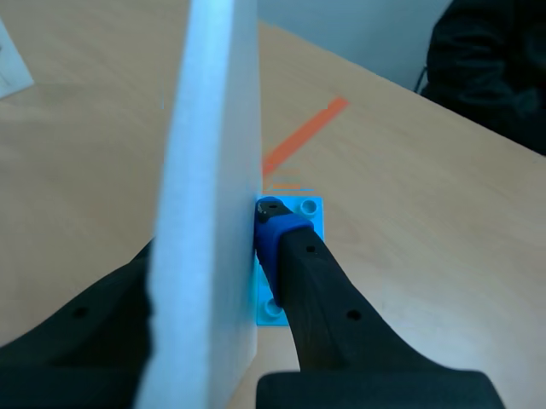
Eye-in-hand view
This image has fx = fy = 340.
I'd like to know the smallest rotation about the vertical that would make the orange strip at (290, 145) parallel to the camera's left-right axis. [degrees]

52

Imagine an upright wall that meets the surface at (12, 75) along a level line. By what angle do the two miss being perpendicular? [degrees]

89

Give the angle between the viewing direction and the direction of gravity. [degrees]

37

